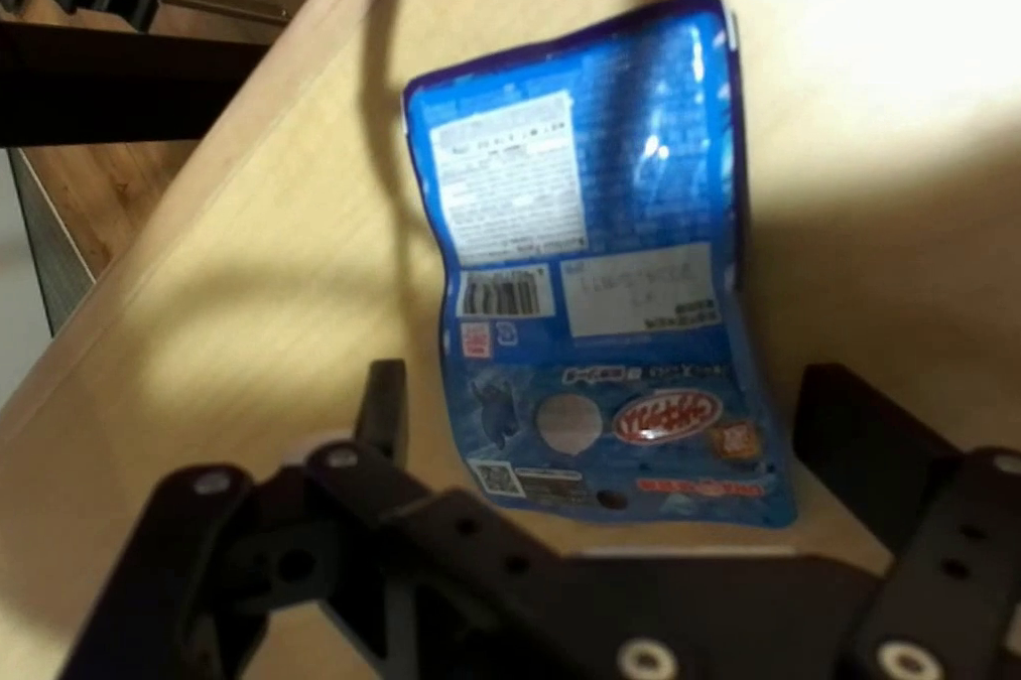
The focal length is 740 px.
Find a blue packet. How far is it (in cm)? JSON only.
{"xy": [596, 348], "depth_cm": 17.3}
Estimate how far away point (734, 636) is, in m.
0.083
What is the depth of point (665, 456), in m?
0.170
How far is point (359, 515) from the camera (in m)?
0.101
